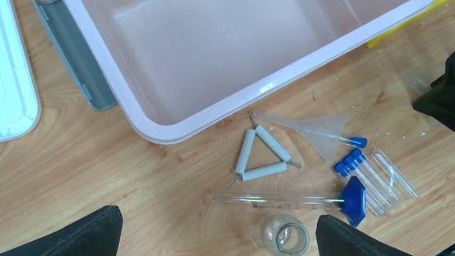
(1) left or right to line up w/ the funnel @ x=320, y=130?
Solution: right
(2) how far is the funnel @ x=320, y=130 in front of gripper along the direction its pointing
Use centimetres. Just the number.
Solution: 21.3
